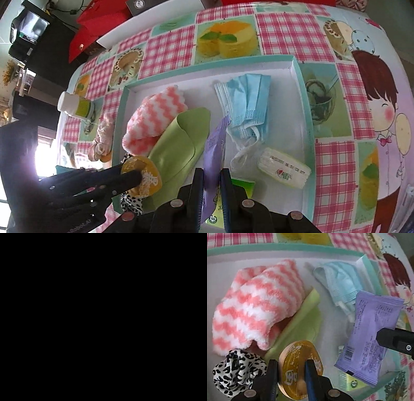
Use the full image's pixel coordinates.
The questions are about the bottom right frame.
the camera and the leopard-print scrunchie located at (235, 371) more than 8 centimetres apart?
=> Yes.
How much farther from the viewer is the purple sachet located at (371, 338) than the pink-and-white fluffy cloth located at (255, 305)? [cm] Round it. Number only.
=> 3
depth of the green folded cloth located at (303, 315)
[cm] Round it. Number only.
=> 16
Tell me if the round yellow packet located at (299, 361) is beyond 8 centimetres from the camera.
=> Yes.
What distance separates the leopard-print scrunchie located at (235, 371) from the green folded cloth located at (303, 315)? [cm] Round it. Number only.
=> 9
